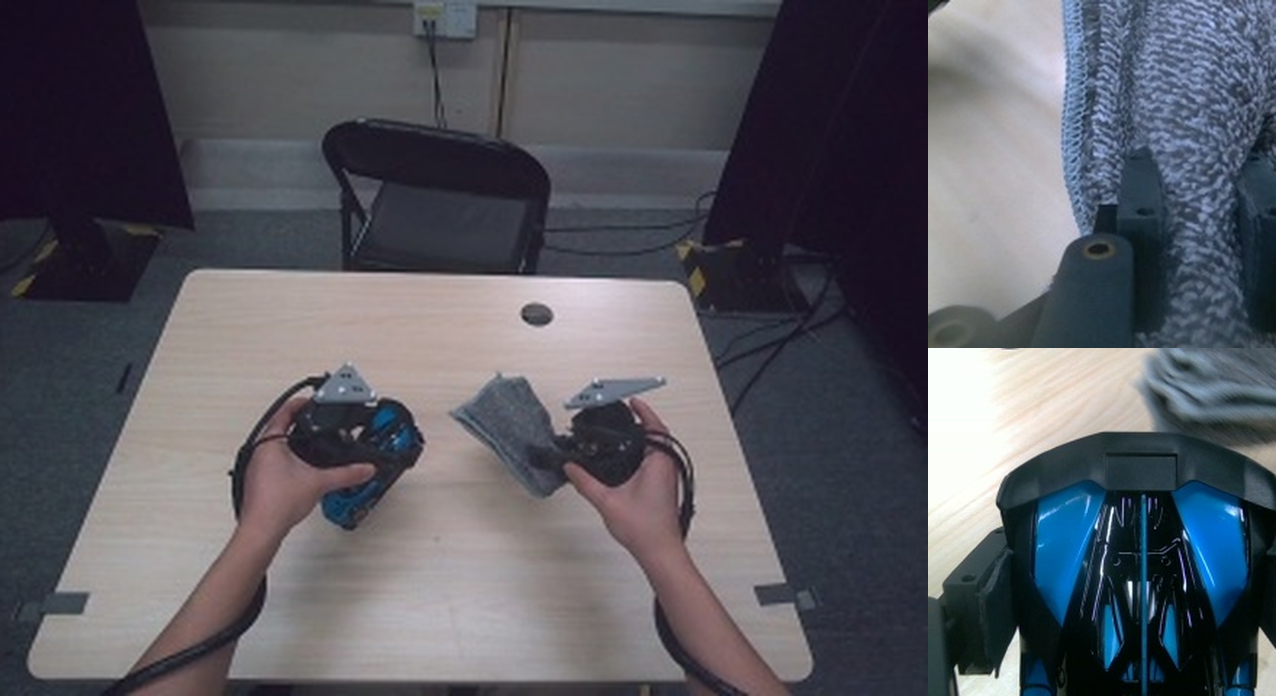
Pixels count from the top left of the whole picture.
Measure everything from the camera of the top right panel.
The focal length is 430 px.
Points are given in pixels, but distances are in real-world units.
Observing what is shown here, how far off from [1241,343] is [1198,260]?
1.7cm

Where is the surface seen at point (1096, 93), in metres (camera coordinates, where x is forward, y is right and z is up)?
(0.106, -0.001, 0.020)

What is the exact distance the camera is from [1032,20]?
0.292 metres

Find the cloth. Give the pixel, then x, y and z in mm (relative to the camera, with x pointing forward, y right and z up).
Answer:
(1219, 48), at (92, 26, 28)

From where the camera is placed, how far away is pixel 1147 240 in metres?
0.073

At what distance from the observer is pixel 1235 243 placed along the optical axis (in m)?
0.083

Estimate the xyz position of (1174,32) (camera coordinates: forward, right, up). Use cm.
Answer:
(9.8, 1.7, 3.3)

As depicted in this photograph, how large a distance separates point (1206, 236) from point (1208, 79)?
34 mm

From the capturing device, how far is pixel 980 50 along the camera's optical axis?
0.290m

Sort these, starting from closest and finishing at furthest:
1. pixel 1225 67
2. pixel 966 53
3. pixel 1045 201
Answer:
1. pixel 1225 67
2. pixel 1045 201
3. pixel 966 53

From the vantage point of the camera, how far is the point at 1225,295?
0.078m

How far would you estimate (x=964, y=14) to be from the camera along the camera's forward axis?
0.309 m

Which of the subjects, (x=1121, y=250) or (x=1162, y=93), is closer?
(x=1121, y=250)

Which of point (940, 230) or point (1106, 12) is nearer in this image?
point (1106, 12)

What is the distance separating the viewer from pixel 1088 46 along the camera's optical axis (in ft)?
0.387

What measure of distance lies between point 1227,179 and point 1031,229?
0.502 feet

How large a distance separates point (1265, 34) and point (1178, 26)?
23 millimetres

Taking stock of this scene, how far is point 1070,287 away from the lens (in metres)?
0.061
